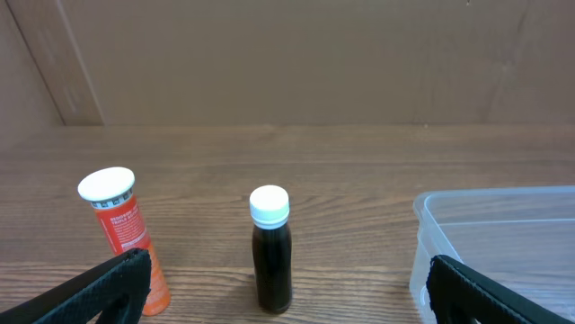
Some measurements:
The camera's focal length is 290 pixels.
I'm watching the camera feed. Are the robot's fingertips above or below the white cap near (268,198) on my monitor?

below

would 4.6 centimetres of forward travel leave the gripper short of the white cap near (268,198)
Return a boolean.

true

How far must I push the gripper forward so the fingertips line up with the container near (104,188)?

approx. 9.5 centimetres

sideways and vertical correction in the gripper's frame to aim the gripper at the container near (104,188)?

left 12.2 centimetres and down 2.9 centimetres

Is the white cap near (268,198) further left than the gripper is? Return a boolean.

true

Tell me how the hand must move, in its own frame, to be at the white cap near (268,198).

left 1.5 centimetres, down 4.7 centimetres and forward 11.2 centimetres

